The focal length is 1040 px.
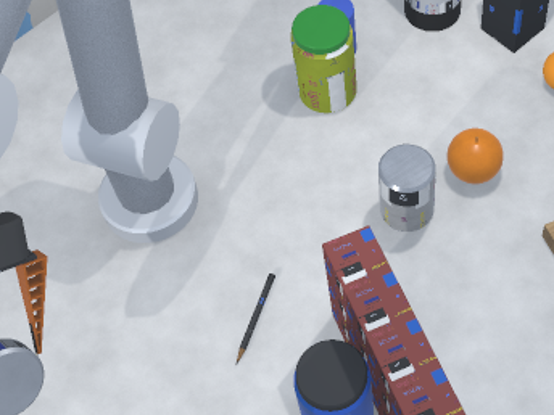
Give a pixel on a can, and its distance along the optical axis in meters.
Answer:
[2, 378], 1.181 meters

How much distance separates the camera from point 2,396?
1187mm

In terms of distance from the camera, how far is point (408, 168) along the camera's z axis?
132.2cm

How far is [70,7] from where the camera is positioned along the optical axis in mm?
1127

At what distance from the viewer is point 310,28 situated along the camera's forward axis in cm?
140.6

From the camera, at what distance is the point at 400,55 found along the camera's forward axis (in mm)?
1555

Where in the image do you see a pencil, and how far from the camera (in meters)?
[255,316], 1.354 meters

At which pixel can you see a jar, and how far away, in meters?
[334, 393], 1.158 meters

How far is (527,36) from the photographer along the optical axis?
152.7 cm

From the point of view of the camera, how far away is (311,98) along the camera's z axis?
1488mm

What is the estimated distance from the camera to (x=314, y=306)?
1.36 m
